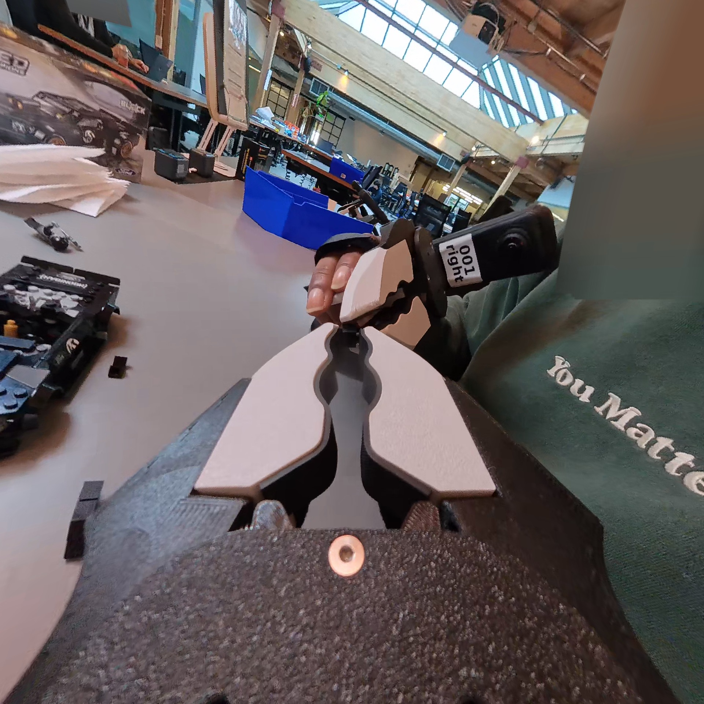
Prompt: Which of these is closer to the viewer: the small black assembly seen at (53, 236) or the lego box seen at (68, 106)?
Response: The small black assembly

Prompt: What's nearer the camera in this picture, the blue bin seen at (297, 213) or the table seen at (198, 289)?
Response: The table

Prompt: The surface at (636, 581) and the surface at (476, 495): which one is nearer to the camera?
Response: The surface at (476, 495)

